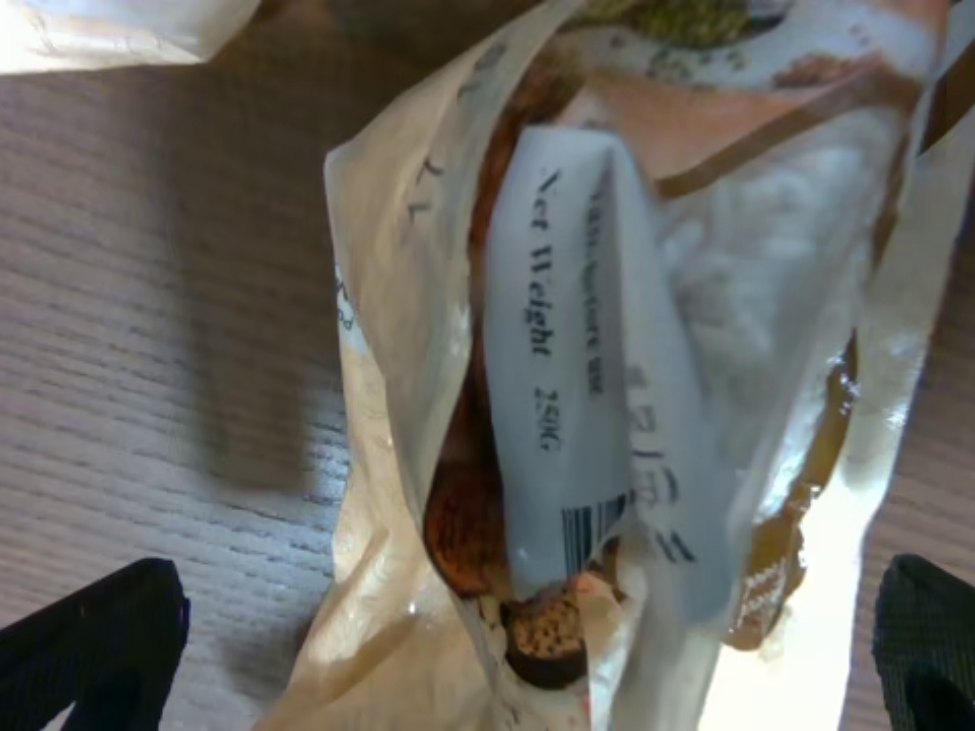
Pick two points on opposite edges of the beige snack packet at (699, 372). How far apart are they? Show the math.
Actual size ≈ 9.0 cm
Edges: (340, 328), (908, 398)
Apparent size = √((908 − 340)² + (398 − 328)²) = 572 px
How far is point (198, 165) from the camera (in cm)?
9.5
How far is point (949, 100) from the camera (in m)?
0.086
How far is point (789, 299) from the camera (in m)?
0.051
